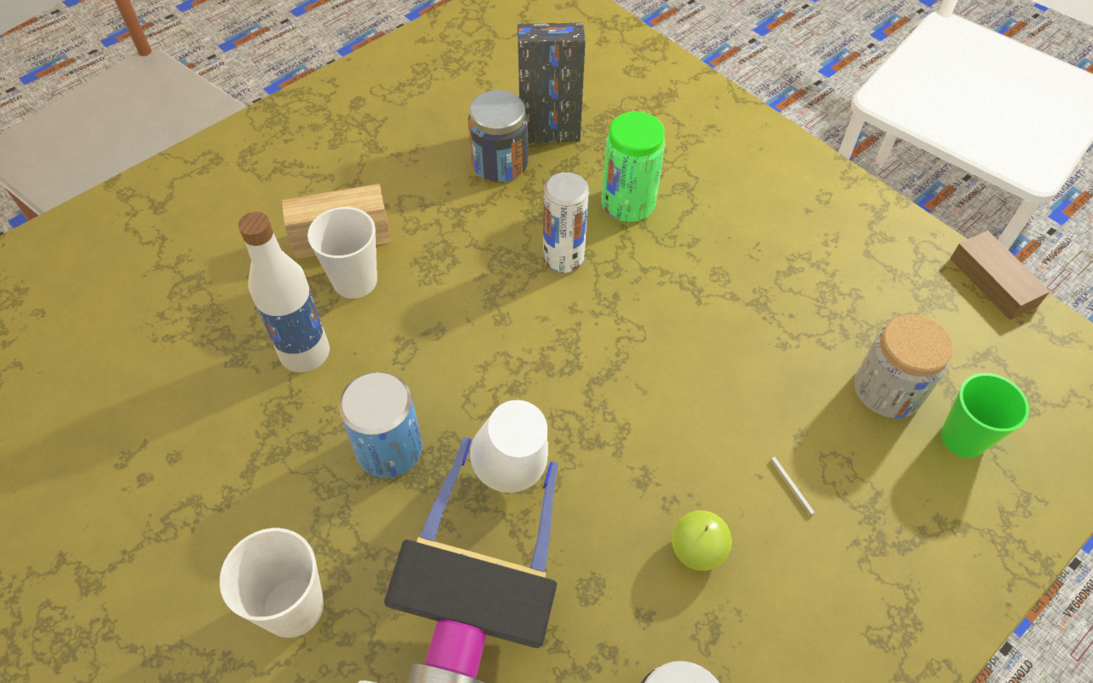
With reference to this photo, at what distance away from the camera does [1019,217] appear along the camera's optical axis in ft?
5.897

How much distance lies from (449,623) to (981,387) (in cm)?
62.3

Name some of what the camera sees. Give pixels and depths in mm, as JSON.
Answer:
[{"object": "jar", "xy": [498, 136], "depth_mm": 1164}]

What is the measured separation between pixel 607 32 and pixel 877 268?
57.3 centimetres

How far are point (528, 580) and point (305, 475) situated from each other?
0.973ft

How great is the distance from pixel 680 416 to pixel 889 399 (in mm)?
231

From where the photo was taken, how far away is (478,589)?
83.7cm

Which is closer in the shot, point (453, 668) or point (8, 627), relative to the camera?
point (453, 668)

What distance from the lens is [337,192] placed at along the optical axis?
3.720ft

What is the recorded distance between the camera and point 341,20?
273.3 cm

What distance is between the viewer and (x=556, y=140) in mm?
1275

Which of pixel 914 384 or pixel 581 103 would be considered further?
pixel 581 103

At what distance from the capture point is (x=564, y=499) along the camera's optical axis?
97.6 centimetres

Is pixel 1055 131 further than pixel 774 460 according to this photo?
Yes

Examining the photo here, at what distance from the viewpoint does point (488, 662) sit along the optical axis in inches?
34.64

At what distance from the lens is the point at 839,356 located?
1081 mm

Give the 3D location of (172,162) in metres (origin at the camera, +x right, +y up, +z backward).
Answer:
(-0.519, 0.249, -1.251)

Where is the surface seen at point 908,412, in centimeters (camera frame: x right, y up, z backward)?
(41.0, -8.1, -102.0)
